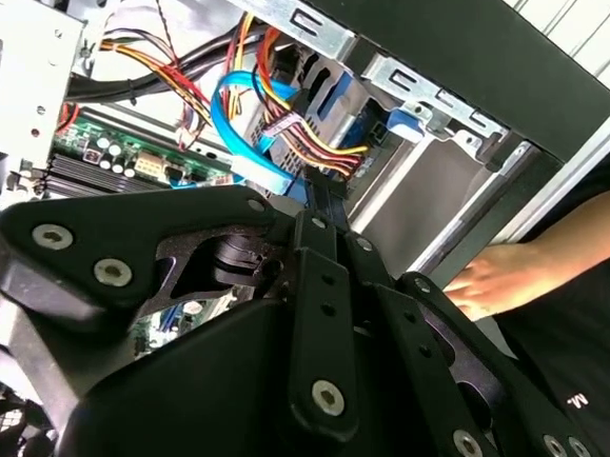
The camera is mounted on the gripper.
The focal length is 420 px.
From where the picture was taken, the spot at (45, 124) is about 15.7 centimeters away.
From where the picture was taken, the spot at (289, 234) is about 11.8 centimeters away.
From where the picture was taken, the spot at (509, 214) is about 22.7 centimeters away.
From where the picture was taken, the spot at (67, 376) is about 6.1 centimeters away.
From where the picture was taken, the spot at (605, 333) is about 60.6 centimeters away.
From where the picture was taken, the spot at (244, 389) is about 6.8 centimeters away.
